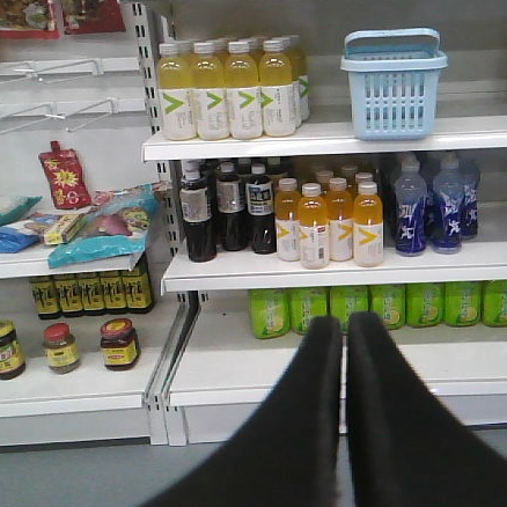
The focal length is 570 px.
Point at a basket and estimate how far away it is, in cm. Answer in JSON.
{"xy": [392, 83], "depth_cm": 104.8}
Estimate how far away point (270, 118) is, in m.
1.128
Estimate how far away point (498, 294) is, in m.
1.422
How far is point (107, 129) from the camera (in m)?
1.451
